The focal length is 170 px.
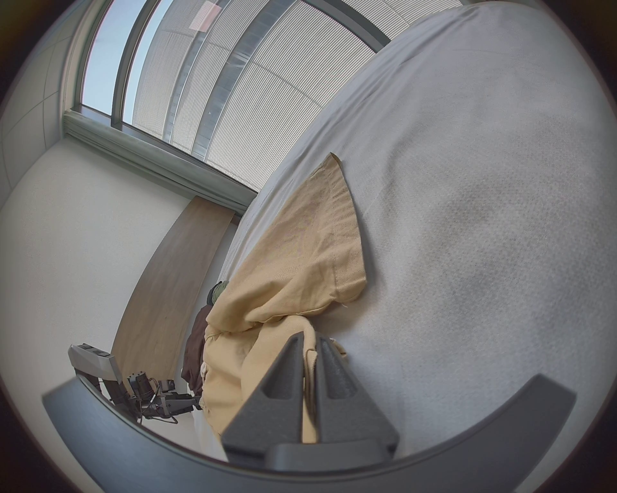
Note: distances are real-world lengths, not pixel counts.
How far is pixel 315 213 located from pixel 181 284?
1101 millimetres

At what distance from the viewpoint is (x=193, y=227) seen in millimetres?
1123

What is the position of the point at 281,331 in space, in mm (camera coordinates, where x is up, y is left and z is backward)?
(-62, 20, -114)

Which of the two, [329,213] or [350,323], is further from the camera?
[329,213]

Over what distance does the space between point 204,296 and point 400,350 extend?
117.0cm

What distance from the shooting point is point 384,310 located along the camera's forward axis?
0.089 metres

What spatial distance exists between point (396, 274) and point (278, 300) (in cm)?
8.6

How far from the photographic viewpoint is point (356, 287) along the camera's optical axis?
98 millimetres

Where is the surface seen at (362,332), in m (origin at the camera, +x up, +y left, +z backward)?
(-0.054, -0.034, -0.094)

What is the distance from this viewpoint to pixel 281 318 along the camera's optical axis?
12.4 centimetres

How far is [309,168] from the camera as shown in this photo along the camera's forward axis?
33.4cm

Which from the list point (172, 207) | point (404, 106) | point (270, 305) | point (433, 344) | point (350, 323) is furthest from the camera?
point (172, 207)

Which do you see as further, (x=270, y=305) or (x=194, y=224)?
(x=194, y=224)

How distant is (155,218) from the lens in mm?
1008

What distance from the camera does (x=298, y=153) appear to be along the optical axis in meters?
0.571

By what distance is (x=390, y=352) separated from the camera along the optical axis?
0.074 m

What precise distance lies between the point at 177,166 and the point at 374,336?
60.84 inches

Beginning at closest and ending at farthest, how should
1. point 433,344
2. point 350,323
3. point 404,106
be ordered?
point 433,344
point 350,323
point 404,106

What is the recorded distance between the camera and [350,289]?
3.86 inches

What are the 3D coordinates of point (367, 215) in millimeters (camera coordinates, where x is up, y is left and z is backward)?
(26, -50, -133)

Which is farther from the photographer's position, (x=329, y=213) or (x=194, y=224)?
(x=194, y=224)

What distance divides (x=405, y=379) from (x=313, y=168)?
1.128 ft

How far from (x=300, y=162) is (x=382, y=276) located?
0.477 meters
